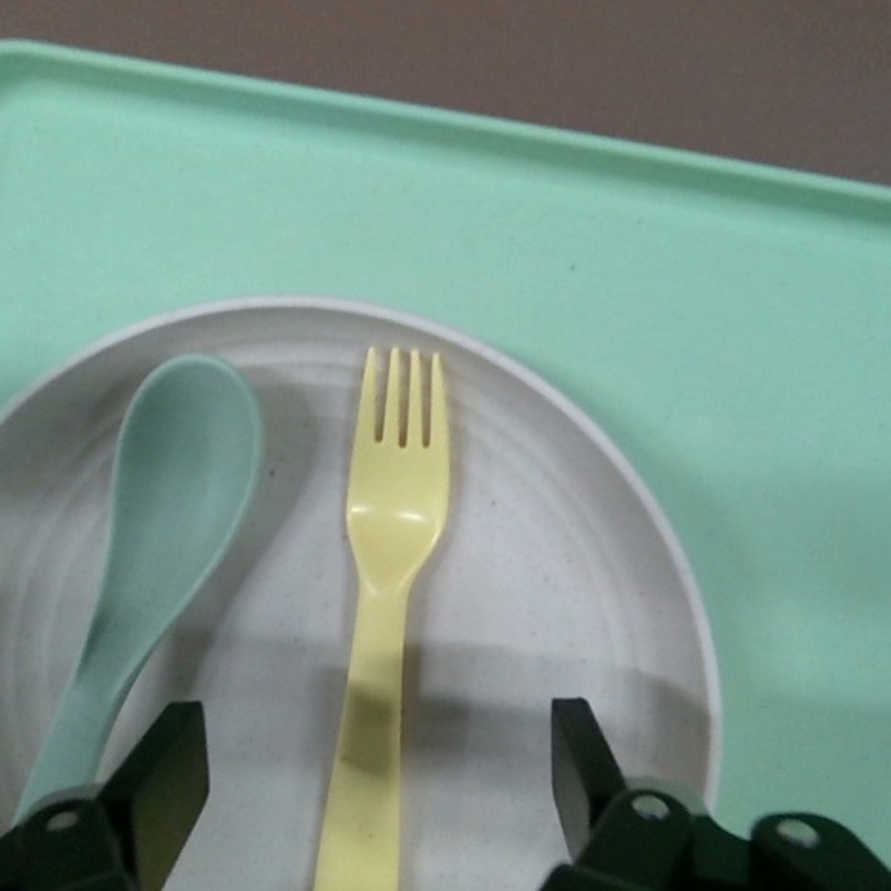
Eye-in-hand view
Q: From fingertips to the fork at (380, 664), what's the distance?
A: 1.9 cm
